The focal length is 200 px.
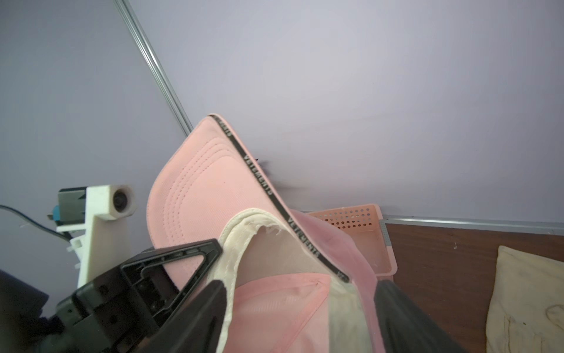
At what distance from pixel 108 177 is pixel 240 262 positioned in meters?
0.610

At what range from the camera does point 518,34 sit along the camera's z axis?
313 mm

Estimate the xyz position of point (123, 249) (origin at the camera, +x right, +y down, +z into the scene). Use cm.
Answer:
(-16.4, 6.5, 19.2)

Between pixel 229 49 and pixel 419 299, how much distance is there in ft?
2.344

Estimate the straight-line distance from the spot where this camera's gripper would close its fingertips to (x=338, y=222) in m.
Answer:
0.505

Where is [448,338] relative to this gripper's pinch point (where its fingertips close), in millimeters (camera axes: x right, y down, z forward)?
(42, -9, -41)

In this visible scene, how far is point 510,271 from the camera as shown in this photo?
37.9 cm

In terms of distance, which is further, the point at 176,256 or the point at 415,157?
the point at 415,157

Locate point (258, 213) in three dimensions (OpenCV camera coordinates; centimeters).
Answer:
(-2.9, 2.9, 17.1)

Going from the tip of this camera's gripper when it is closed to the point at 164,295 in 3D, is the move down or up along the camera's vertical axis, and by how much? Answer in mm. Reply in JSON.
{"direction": "down", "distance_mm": 51}

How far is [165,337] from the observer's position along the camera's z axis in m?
0.065

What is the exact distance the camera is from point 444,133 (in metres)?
0.424

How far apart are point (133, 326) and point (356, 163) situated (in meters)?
0.518

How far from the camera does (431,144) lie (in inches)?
17.54

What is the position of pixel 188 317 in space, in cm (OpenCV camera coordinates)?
(-3.9, 4.8, 7.3)

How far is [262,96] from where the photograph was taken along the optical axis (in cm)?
56.8

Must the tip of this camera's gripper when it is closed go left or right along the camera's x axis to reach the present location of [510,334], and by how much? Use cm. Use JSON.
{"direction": "right", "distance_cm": 33.9}

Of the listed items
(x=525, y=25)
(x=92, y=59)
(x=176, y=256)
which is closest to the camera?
(x=176, y=256)

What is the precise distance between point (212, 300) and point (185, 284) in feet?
0.434

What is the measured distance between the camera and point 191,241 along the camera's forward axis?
195 mm

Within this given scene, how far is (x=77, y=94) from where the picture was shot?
514 mm

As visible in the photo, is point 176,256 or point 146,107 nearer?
point 176,256

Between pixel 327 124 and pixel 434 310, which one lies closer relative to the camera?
pixel 434 310

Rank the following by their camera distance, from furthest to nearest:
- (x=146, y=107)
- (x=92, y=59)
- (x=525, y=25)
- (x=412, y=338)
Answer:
(x=146, y=107) → (x=92, y=59) → (x=525, y=25) → (x=412, y=338)

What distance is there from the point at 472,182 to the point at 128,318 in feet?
2.031

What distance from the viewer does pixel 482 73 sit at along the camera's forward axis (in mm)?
353

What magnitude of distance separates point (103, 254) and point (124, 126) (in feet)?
1.913
